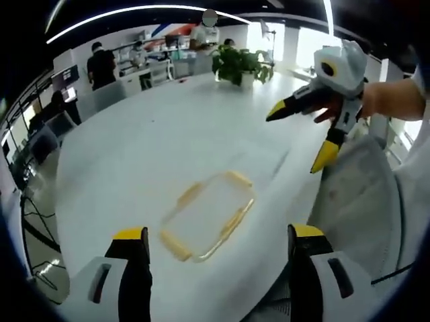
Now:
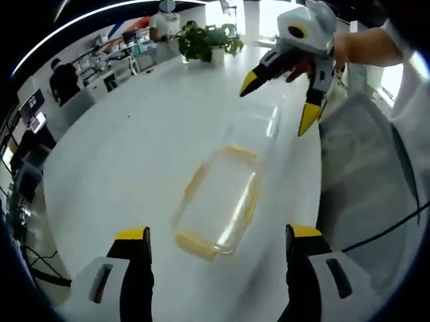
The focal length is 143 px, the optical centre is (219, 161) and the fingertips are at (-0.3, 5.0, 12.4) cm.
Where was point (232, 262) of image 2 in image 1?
[201, 268]
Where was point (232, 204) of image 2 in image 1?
[217, 222]
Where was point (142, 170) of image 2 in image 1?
[151, 171]
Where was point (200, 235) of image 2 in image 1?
[181, 239]
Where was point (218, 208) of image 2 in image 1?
[203, 221]
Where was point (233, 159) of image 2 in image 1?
[230, 183]
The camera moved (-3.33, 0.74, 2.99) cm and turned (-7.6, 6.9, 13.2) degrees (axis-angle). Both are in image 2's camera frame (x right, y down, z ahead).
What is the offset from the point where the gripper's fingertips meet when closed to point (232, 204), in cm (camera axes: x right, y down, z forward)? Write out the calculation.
Same point in image 1: (217, 222)
Lens distortion: small
With the camera's turn undone = (217, 222) rotated by (7.6, -6.9, -13.2) degrees = (212, 202)
Disparity in x = 212 - 232 = -20 px
Pixels from centre = 212 - 219 = -7 px
Depth = (focal length * move right - pixels from centre * move ahead) / disparity = (143 * (-3.33) - (-7) * 2.99) / (-20) = (-476.19 - (-20.93)) / (-20) = -455.26 / (-20) = 22.8 cm
Right of the camera ≈ 2.3 cm
Down from the camera ≈ 7.2 cm
Offset = (right, down, depth) - fingertips = (2.3, 7.2, 22.8) - (-0.3, 5.0, 12.4) = (2.6, 2.2, 10.4) cm
Between the fingers? no
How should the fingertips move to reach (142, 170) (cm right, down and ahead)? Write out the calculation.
Same point in image 1: (151, 171)
Lens distortion: too large to triangulate
Depth ≈ 27.1 cm
Right of the camera ≈ -16.1 cm
Down from the camera ≈ 1.8 cm
Offset = (right, down, depth) - fingertips = (-16.1, 1.8, 27.1) - (-0.3, 5.0, 12.4) = (-15.8, -3.2, 14.7) cm
Between the fingers? no
